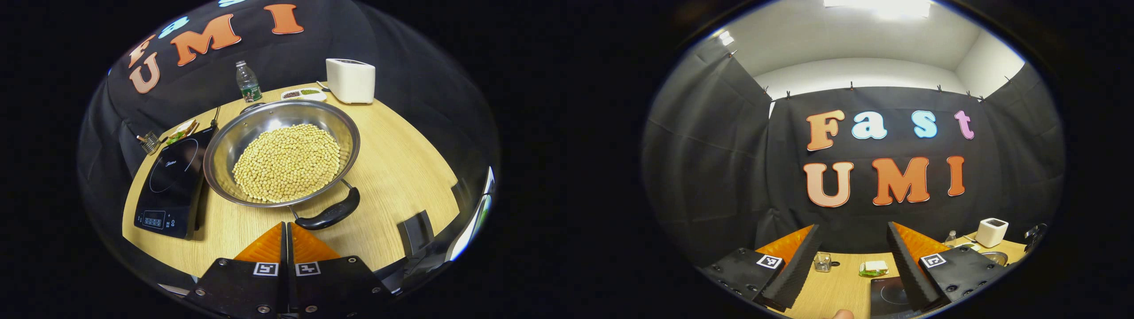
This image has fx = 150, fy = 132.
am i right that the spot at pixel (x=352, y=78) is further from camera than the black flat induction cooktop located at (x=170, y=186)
Yep.
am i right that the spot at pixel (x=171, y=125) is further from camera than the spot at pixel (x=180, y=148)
Yep.
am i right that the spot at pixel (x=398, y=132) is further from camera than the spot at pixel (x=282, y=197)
Yep.
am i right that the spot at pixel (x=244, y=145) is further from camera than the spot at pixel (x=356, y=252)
Yep.
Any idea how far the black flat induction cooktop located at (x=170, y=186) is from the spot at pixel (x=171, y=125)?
Just about 711mm.
